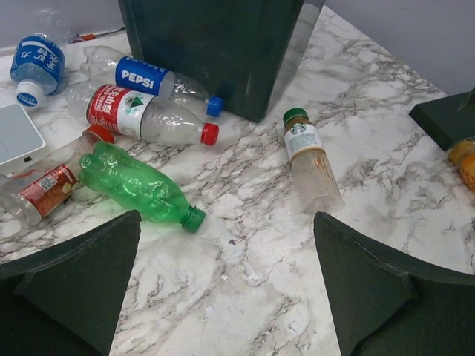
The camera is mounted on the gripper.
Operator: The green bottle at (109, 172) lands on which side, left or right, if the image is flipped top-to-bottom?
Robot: Left.
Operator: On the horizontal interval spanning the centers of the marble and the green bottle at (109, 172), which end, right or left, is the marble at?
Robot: Right.
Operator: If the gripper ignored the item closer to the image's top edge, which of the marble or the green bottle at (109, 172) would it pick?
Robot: The marble.
